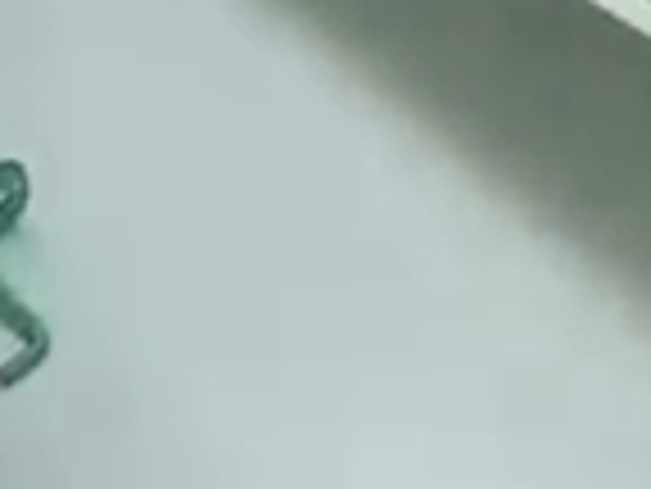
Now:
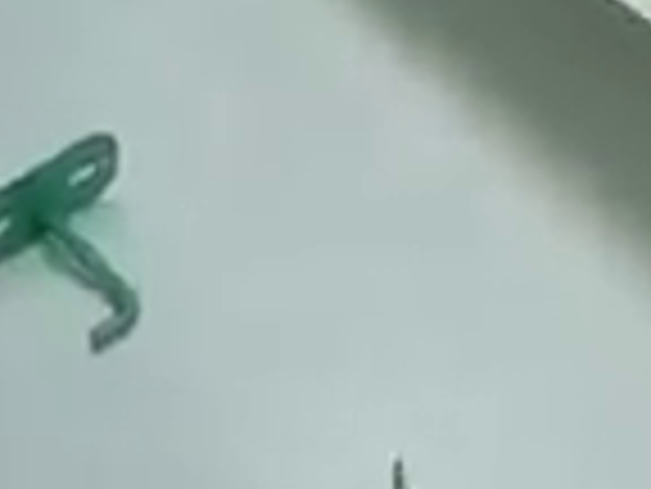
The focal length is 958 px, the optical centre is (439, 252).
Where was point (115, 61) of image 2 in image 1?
[39, 87]
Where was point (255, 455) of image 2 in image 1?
[173, 486]
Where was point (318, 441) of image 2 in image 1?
[238, 468]
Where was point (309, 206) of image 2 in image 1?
[230, 220]
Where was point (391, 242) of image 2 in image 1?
[314, 251]
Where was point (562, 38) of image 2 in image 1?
[497, 25]
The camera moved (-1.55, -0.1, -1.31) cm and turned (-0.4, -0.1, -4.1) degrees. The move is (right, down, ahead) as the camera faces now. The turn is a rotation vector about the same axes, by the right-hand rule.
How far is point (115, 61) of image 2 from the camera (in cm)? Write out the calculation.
Match in image 1: (39, 87)
Lens distortion: too large to triangulate
Estimated depth: about 27.1 cm
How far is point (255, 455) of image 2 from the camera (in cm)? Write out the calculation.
Match in image 1: (173, 486)
Lens distortion: too large to triangulate
Estimated depth: about 17.9 cm
